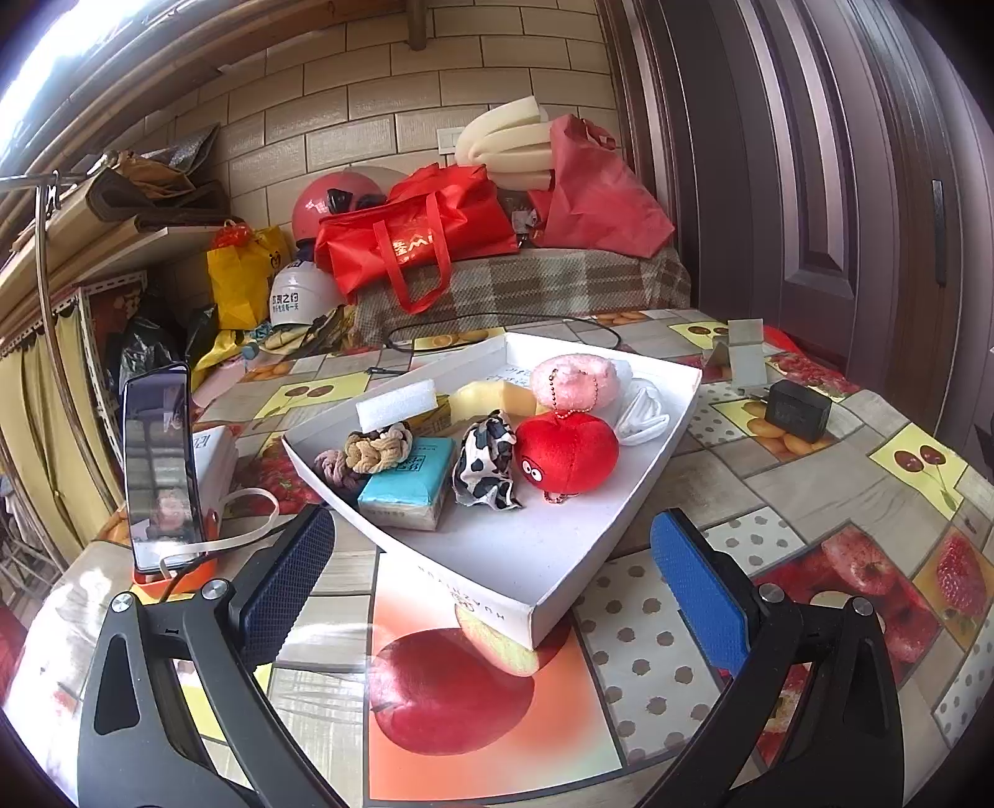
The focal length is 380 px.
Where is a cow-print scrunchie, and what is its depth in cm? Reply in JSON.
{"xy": [485, 467], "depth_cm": 23.3}
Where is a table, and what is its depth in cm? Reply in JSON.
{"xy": [807, 497], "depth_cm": 20.9}
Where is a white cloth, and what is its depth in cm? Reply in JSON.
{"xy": [643, 409], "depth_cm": 28.4}
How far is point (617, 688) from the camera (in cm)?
13.0
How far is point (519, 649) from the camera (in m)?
0.157
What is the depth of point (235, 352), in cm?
77.1
